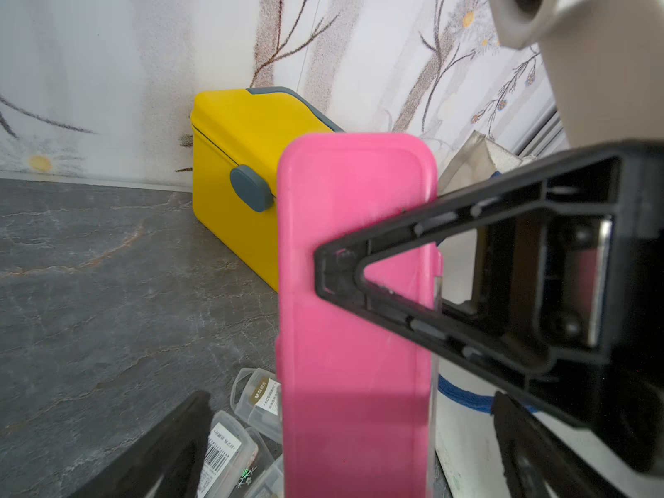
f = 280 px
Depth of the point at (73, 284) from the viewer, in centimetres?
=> ~27.7 centimetres
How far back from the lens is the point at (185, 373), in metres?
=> ~0.264 metres
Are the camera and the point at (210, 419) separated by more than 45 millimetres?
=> yep
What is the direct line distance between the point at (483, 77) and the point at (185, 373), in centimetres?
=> ~60.2 centimetres
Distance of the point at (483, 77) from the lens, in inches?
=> ~18.7 inches
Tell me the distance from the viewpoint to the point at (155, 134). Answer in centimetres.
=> ~37.1 centimetres
